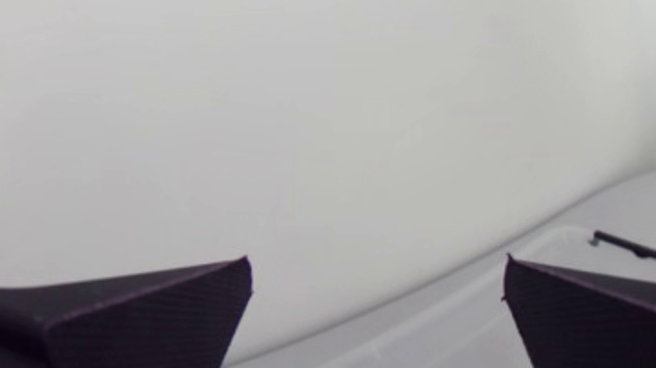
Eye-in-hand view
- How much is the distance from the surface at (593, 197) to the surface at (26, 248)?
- Roughly 93.7cm.
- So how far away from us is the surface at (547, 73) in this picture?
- Roughly 59.3cm.
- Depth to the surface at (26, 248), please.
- Roughly 45.0cm.
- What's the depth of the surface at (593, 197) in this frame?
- Roughly 66.3cm.
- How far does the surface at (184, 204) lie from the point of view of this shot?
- Roughly 49.9cm.
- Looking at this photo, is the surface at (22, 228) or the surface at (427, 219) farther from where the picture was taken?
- The surface at (427, 219).
